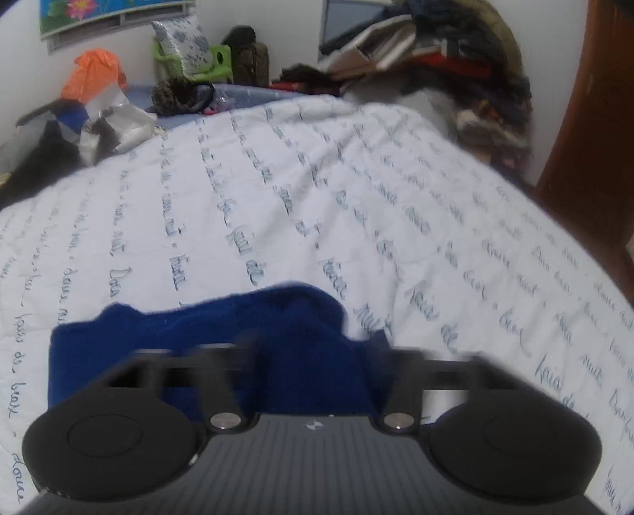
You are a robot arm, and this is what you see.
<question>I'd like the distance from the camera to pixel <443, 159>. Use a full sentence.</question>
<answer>Looking through the camera, pixel <443, 159> is about 44.2 cm away.</answer>
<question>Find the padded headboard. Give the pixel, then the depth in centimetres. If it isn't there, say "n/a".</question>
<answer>n/a</answer>
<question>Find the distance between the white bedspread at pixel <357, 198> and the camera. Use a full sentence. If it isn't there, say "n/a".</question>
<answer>The camera sees the white bedspread at pixel <357, 198> at a depth of 33.6 cm.</answer>
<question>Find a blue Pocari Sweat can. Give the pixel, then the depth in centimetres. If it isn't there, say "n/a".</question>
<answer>n/a</answer>
